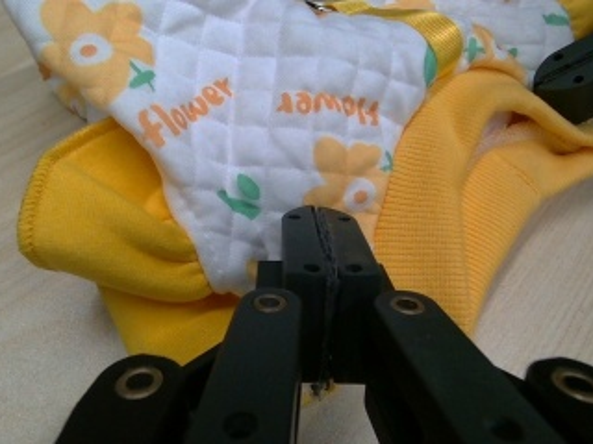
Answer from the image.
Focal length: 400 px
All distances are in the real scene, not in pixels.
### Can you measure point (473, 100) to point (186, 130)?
approx. 0.094 meters

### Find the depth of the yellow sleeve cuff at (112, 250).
approx. 0.088 meters

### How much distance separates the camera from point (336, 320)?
approx. 0.077 meters

